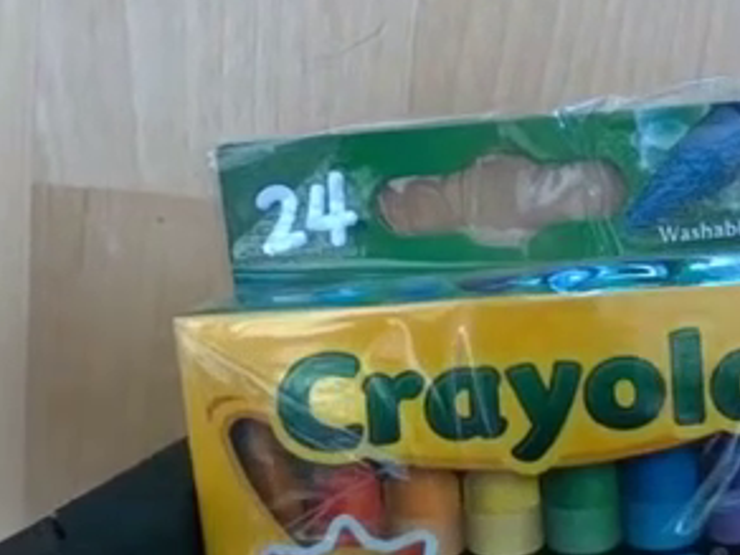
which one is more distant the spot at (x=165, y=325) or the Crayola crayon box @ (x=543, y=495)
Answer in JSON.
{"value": "spot at (x=165, y=325)"}

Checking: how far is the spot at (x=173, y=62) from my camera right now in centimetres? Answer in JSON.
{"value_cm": 10.8}

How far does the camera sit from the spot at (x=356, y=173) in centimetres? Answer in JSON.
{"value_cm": 10.3}

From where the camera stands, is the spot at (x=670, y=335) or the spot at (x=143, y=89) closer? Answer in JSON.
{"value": "spot at (x=670, y=335)"}

